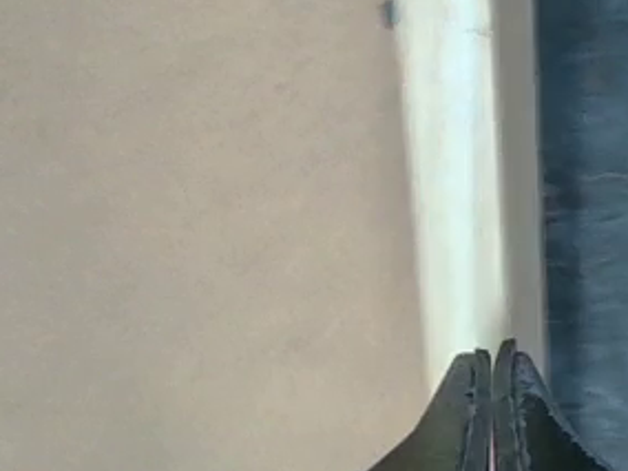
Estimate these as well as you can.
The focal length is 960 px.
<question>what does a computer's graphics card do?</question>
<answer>it handles drawing the images that get shown on the screen.</answer>
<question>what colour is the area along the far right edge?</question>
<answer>dark blue-grey</answer>
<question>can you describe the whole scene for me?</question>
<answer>a smooth beige surface fills most of the left side, with a bright, pale strip running top to bottom beside it. to the right there's a dark bluish area that looks a bit wrinkled or streaky. the tips of a dark gripper come in from the bottom right.</answer>
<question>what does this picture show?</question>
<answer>it's a close-up of a plain tan surface next to a pale strip, with dark gripper fingers poking in at the bottom right.</answer>
<question>What distance separates pixel <25, 184> from the camera, in centimeters? Roughly is fine.</question>
<answer>27 centimetres.</answer>
<question>Tell me the distance between the camera and the point at <445, 63>. [centimeters] Roughly is fine.</question>
<answer>19 centimetres.</answer>
